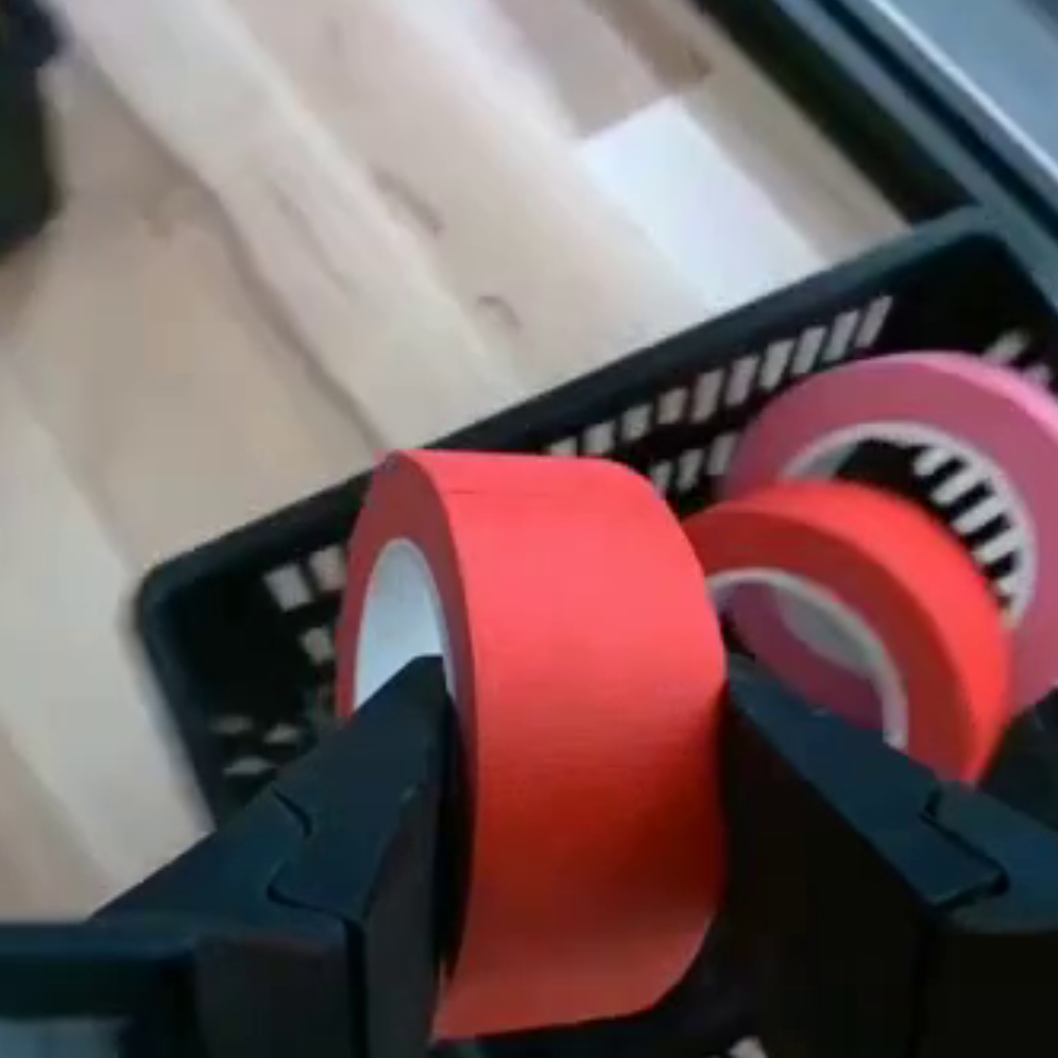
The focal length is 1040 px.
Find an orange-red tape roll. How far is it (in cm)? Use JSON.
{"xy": [524, 568], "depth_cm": 9.4}
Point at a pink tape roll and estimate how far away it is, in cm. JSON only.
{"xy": [928, 396], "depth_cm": 15.6}
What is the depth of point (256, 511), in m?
0.208
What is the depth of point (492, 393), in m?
0.219
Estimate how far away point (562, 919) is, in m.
0.089
